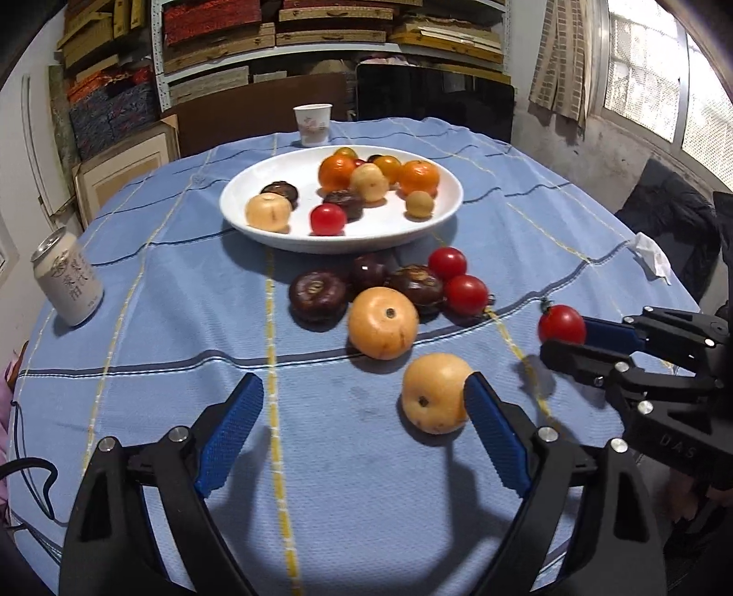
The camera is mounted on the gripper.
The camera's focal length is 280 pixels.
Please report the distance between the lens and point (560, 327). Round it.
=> 5 inches
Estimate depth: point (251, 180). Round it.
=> 12 inches
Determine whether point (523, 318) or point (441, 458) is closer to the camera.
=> Point (441, 458)
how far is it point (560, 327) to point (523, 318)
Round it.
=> 3 inches
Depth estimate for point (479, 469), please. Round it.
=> 5 inches
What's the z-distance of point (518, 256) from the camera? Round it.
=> 10 inches
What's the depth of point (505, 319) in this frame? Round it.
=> 7 inches
